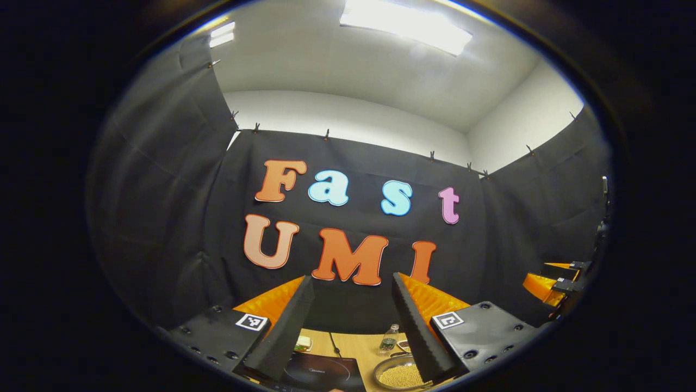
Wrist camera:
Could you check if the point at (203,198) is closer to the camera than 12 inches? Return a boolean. false
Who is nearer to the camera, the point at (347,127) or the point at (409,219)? the point at (409,219)
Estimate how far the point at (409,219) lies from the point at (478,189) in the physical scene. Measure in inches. 24.4 inches
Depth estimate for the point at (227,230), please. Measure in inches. 30.9 inches
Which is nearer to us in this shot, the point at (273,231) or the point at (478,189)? the point at (273,231)
